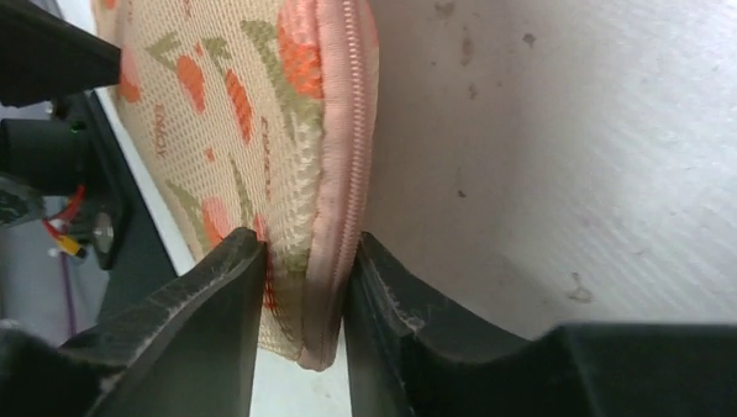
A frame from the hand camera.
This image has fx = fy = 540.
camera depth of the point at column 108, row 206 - 38 centimetres
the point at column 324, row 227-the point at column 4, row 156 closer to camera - the point at column 324, row 227
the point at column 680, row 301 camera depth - 13 centimetres
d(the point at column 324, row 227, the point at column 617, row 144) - 8 centimetres
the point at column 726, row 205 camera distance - 13 centimetres
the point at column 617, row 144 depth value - 14 centimetres
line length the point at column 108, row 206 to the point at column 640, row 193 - 36 centimetres
